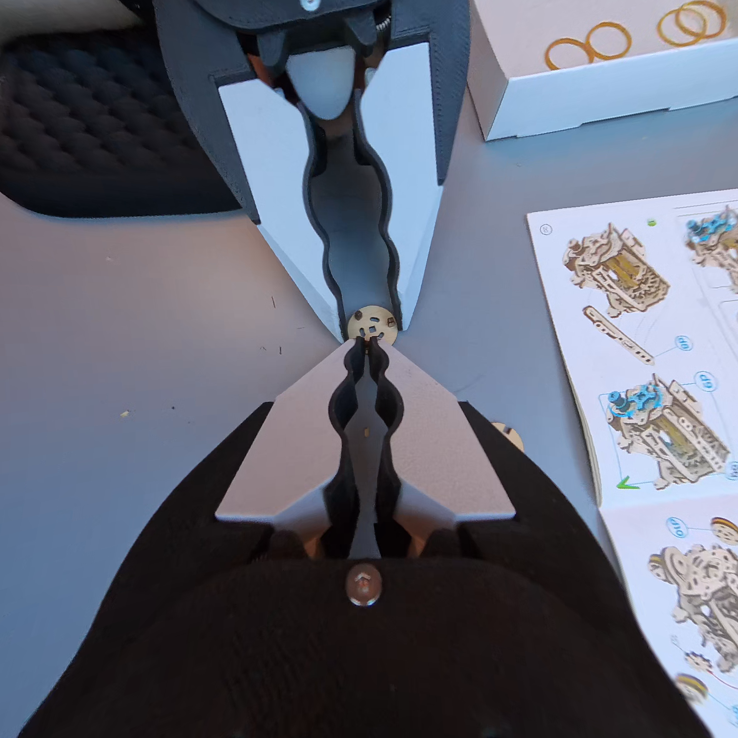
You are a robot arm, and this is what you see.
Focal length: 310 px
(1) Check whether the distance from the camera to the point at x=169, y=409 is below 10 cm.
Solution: no
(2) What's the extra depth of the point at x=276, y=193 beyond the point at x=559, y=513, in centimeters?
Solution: Around 5.0 cm deeper.
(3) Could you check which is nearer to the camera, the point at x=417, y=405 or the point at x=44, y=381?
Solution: Looks like the point at x=417, y=405.
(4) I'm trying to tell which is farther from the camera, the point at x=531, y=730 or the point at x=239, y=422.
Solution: The point at x=239, y=422 is the more distant one.
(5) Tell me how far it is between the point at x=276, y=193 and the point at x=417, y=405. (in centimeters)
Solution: Close to 9.3 cm.
